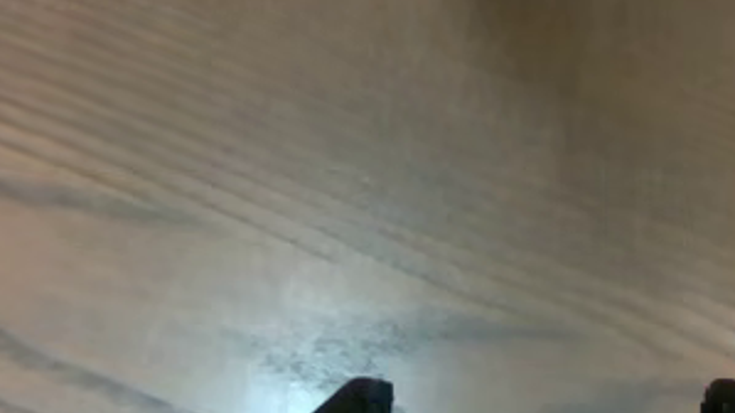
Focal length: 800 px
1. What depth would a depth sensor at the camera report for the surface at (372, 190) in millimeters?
303
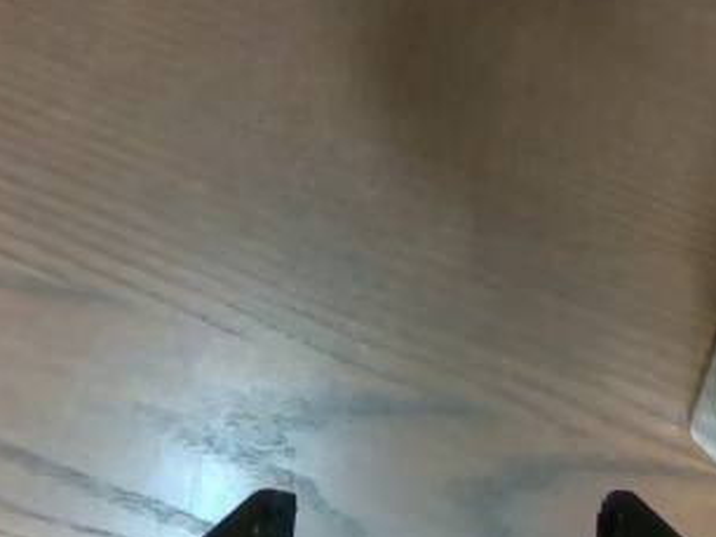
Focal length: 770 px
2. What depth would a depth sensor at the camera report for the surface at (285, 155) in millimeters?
287
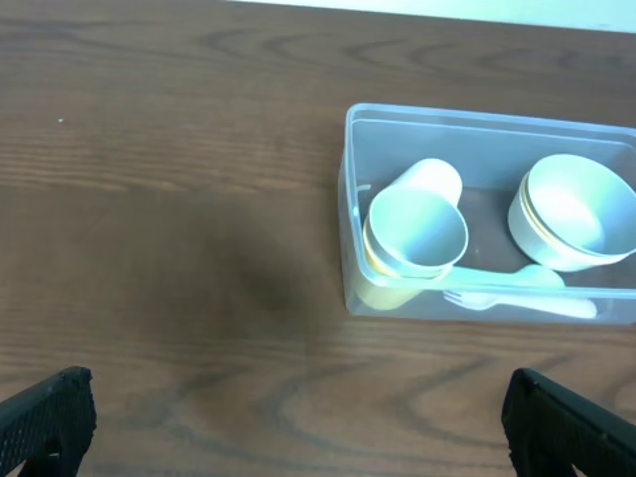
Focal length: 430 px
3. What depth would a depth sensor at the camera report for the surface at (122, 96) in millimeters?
495
